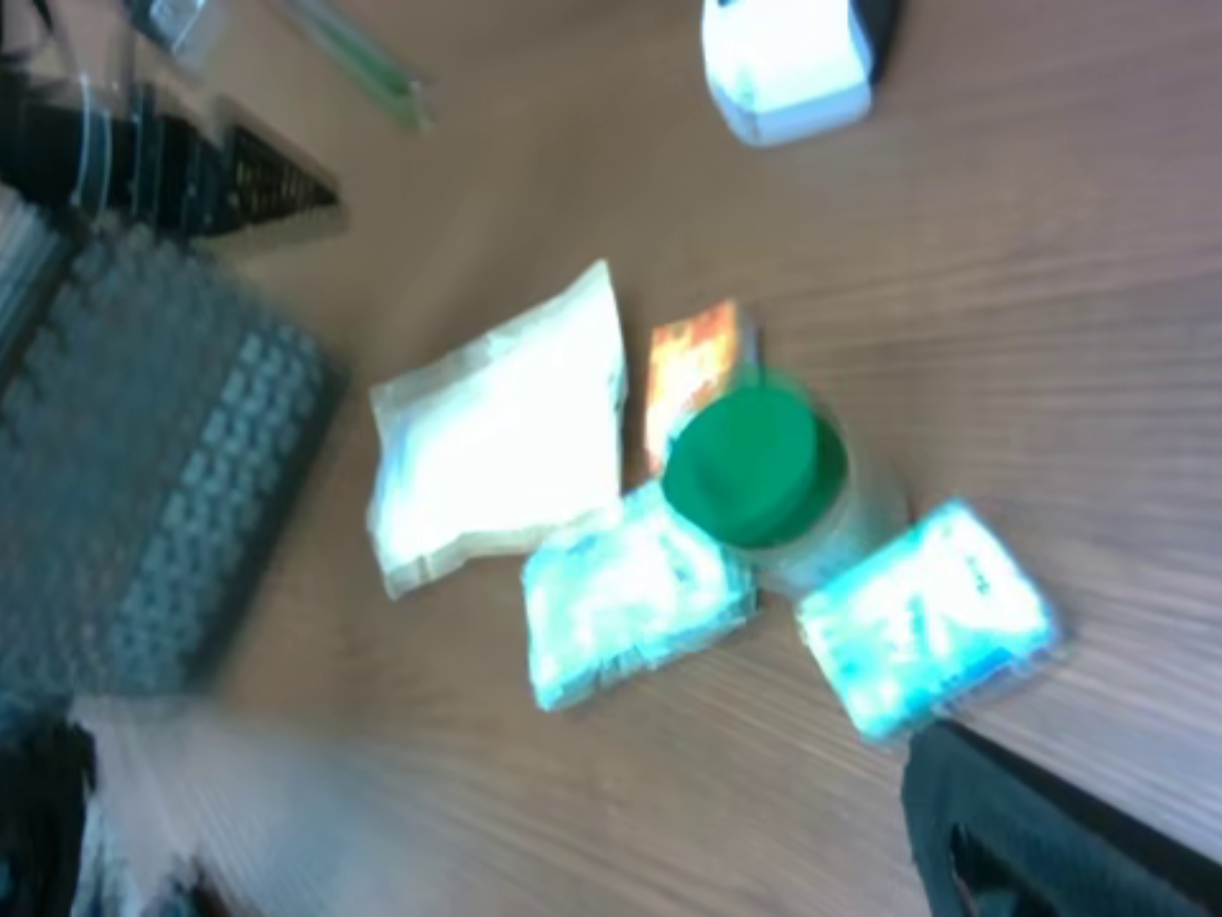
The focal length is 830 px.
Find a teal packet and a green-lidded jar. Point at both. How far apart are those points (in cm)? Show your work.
Teal packet: at (933, 622), depth: about 28.6 cm
Green-lidded jar: at (780, 485), depth: about 28.4 cm
Gap in the image plane: about 7.2 cm
Depth gap = 28.6 - 28.4 = 0.2 cm
Straight-line distance = sqrt(gap in the image plane^2 + depth gap^2) = sqrt(7.2^2 + 0.2^2) = 7.2 cm
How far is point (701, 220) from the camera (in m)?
0.501
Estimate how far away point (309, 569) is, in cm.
65.7
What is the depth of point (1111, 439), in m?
0.295
